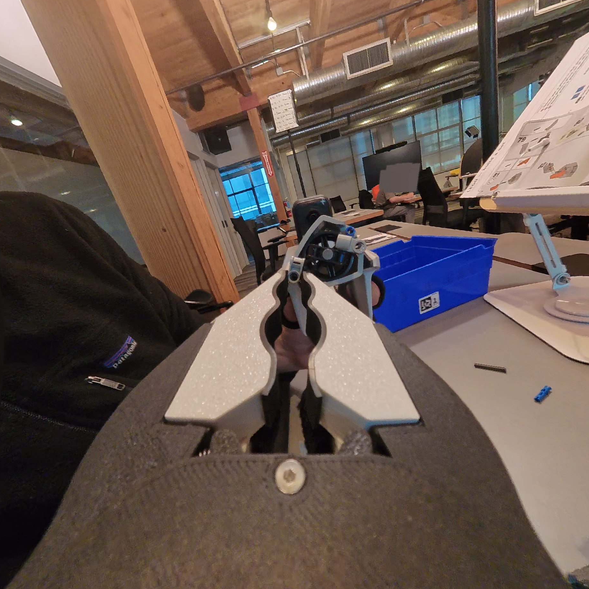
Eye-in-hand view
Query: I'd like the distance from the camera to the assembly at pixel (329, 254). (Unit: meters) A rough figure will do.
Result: 0.15
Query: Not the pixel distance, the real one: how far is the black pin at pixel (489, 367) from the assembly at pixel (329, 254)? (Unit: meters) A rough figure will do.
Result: 0.30
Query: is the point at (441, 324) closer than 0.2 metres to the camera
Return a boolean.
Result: false
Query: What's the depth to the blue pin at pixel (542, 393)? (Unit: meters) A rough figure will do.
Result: 0.26
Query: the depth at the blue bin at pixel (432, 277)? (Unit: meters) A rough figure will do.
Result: 0.43
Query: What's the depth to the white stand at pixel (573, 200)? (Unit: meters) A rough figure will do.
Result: 0.29
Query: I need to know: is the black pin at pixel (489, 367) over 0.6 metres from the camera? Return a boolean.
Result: false
